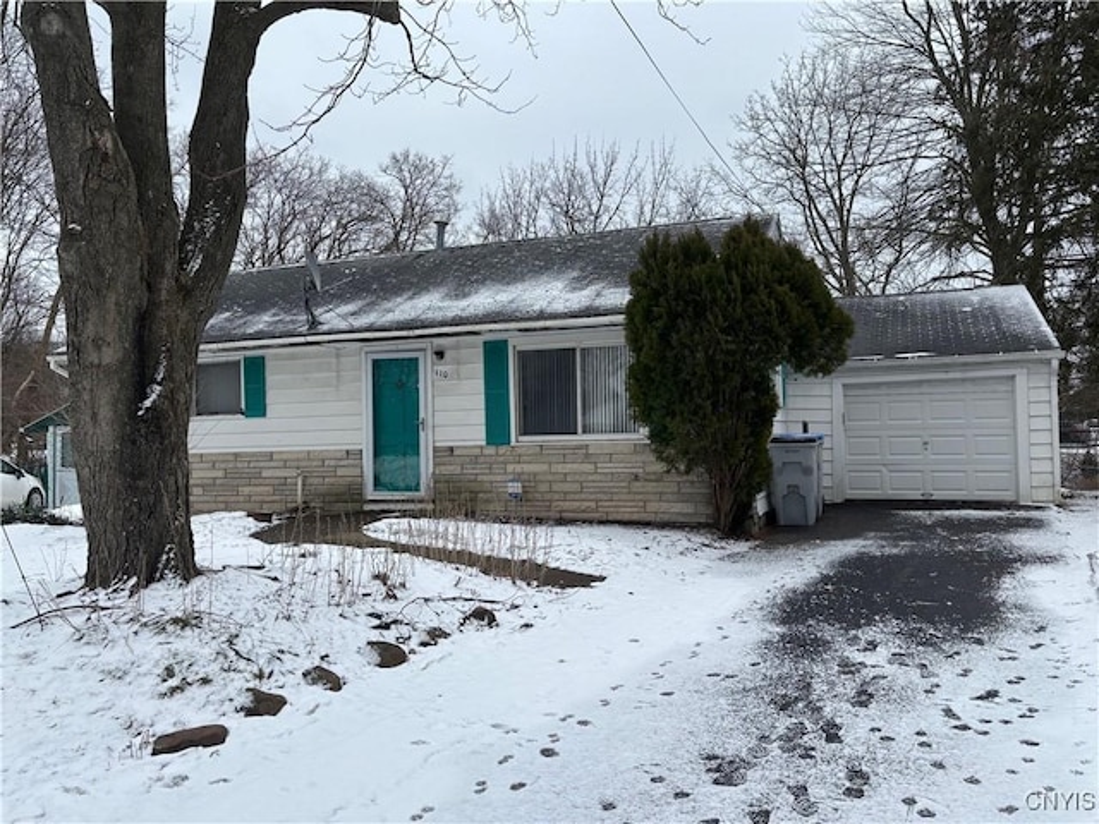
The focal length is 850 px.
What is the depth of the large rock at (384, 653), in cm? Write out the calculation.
Opposite edges: (369, 654), (407, 654)
Actual size ≈ 22.2 cm
Size in the image = 407 − 369 = 38 px
Distance = focal length × actual size ÷ size in the image = 850 × 22.2 ÷ 38 = 496.6 cm
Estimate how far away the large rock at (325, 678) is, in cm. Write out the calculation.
Opposite edges: (303, 671), (343, 684)
Actual size ≈ 22.2 cm
Size in the image = √((343 − 303)² + (684 − 671)²) = 42 px
Distance = focal length × actual size ÷ size in the image = 850 × 22.2 ÷ 42 = 449.3 cm
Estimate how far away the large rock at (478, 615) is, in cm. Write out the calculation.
Opposite edges: (460, 619), (497, 620)
Actual size ≈ 24.8 cm
Size in the image = √((497 − 460)² + (620 − 619)²) = 37 px
Distance = focal length × actual size ÷ size in the image = 850 × 24.8 ÷ 37 = 569.7 cm
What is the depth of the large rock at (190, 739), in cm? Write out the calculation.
Opposite edges: (151, 745), (229, 732)
Actual size ≈ 34.3 cm
Size in the image = √((229 − 151)² + (745 − 732)²) = 79 px
Distance = focal length × actual size ÷ size in the image = 850 × 34.3 ÷ 79 = 369.1 cm
